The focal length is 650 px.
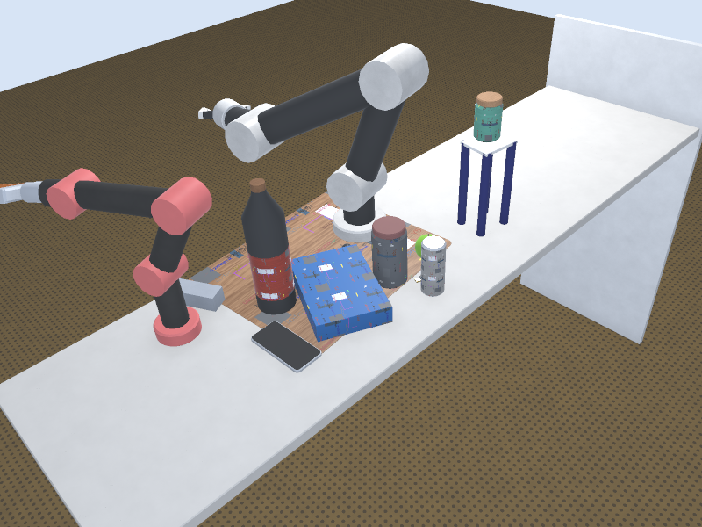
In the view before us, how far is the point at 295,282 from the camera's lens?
4.878 ft

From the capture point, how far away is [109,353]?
1.370 meters

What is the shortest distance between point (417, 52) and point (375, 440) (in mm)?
1397

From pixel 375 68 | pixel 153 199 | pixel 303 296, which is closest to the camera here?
pixel 153 199

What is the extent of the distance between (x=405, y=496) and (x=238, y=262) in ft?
3.308

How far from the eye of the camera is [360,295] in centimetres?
140.1

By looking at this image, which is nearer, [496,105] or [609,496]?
[496,105]

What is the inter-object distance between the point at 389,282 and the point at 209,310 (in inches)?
16.09

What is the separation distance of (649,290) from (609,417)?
1.641 feet

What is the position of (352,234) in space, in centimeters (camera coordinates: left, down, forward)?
(-0.3, -7.3, 161.5)

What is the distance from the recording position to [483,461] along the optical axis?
2181 millimetres

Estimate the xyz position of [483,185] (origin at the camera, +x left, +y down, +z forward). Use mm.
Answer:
(-314, -183, 1537)

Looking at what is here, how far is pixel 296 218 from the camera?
1.738 meters

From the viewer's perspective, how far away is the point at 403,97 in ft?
4.375

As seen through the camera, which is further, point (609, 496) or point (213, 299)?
point (609, 496)

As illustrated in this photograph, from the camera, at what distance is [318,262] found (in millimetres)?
1504

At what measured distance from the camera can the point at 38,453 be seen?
1.175m
